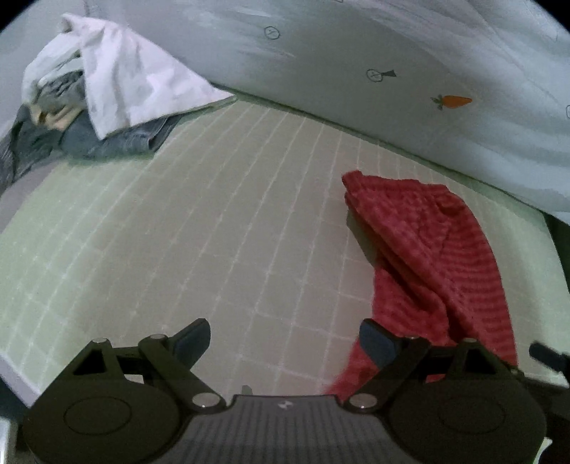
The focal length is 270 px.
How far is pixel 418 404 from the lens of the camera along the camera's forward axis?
52mm

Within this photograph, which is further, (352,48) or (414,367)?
(352,48)

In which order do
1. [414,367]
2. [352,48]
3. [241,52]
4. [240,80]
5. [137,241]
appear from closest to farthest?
1. [414,367]
2. [137,241]
3. [352,48]
4. [241,52]
5. [240,80]

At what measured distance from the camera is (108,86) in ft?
0.93

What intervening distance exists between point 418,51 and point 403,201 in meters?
0.24

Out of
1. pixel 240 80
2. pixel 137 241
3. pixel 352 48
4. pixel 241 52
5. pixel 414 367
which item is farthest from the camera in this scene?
pixel 240 80

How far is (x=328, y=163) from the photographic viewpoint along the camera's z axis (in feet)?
1.30

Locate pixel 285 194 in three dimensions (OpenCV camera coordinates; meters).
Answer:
(-0.001, -0.076, 0.340)

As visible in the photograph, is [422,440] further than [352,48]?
No

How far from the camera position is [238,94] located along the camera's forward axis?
1.642 ft

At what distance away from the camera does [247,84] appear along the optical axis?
462mm

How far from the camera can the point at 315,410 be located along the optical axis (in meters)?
0.06

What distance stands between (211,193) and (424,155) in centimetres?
40.9

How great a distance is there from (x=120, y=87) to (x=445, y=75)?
0.52 metres

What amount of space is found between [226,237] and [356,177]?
0.16 metres

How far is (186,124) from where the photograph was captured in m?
0.41

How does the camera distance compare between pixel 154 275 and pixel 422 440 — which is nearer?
pixel 422 440

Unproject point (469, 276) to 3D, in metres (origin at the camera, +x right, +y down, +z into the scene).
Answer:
(0.249, 0.031, 0.301)

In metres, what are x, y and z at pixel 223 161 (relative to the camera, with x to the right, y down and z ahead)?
(-0.093, -0.134, 0.364)

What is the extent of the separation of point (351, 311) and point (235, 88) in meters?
0.50

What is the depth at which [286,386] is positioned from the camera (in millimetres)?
211

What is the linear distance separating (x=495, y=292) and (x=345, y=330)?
236 mm

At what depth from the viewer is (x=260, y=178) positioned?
35.2 centimetres
